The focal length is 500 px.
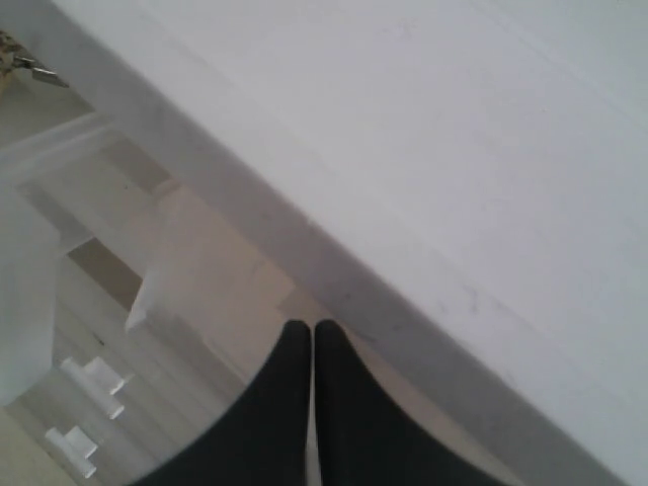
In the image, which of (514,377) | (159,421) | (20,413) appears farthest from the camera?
(20,413)

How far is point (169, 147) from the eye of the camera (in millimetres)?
101

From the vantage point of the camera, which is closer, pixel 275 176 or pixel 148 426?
pixel 275 176

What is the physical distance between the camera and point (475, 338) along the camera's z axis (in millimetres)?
94

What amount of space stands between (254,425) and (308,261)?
0.034 metres

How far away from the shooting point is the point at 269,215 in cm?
9.7

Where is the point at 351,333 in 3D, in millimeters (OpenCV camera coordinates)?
(6, 24, 107)

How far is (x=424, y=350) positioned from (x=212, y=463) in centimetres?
4.7

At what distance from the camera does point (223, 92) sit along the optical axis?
10.5cm

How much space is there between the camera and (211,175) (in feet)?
0.325

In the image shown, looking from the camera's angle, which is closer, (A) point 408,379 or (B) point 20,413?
(A) point 408,379

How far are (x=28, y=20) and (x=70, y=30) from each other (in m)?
0.011

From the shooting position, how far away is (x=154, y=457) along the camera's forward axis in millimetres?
202

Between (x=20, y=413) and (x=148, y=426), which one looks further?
(x=20, y=413)

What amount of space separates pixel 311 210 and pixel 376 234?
0.014 metres

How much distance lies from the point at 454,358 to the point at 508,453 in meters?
0.022

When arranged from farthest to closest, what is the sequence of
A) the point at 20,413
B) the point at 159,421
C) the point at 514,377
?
the point at 20,413 → the point at 159,421 → the point at 514,377

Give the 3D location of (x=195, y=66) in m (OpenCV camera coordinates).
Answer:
(-0.027, -0.033, 0.106)

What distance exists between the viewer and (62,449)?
0.228 metres

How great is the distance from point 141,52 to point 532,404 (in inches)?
4.01

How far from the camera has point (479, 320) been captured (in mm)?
97

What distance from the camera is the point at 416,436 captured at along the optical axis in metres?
0.071

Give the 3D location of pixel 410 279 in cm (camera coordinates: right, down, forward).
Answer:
(1.7, 1.1, 9.6)
